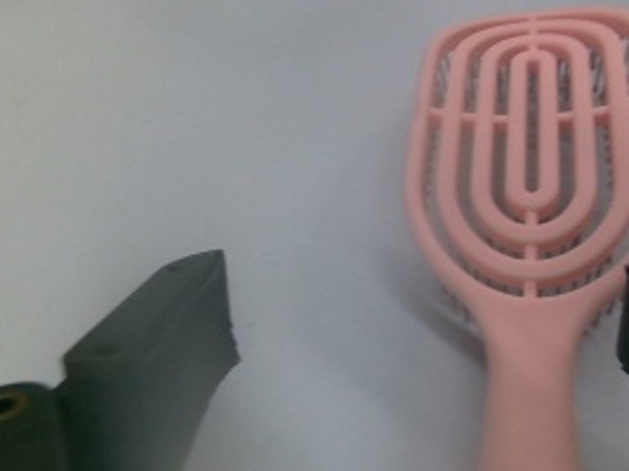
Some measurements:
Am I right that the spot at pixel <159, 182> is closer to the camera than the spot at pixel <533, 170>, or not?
No
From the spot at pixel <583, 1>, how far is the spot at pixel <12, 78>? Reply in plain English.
Close to 10.9 in.
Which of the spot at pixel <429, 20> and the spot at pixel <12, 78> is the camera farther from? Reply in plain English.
the spot at pixel <12, 78>
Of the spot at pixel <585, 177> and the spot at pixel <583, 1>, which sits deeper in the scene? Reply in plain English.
Farther: the spot at pixel <583, 1>
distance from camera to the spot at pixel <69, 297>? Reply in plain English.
About 7.9 in from the camera.
